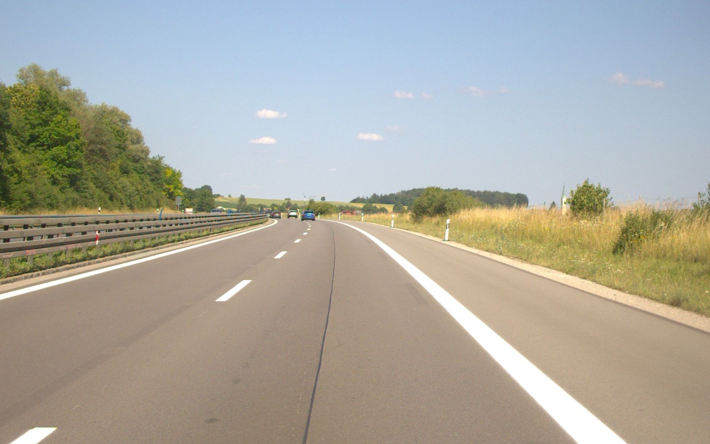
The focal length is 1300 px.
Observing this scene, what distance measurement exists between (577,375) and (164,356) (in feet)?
13.5

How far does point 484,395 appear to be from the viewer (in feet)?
34.7

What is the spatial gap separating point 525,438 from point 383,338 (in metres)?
6.43

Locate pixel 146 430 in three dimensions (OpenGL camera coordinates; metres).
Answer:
(-1.40, -1.40, -8.76)

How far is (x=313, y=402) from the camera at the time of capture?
1019 centimetres

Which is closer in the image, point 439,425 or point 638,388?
point 439,425

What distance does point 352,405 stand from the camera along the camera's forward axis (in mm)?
10023

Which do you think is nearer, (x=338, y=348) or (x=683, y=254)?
(x=338, y=348)

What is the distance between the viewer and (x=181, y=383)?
36.6ft

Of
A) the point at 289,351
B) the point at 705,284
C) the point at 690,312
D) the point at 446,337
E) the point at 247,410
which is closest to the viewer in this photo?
the point at 247,410

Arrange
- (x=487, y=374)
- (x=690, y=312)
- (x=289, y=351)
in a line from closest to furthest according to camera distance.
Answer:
(x=487, y=374), (x=289, y=351), (x=690, y=312)

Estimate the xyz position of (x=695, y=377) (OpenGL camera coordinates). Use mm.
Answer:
(3092, -1402, -11818)

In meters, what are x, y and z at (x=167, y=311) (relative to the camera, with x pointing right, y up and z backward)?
(-2.70, -1.28, -18.68)

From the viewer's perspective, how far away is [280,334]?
15428 millimetres

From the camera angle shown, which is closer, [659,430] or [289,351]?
[659,430]

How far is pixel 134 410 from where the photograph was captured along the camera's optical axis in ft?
31.7

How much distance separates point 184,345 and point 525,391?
4607mm

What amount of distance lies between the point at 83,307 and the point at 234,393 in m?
9.00

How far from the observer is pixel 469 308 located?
1953cm

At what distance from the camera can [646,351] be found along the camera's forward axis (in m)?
14.0

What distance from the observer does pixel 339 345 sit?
1437cm

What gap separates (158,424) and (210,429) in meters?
0.40

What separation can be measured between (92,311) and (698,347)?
8.61 meters
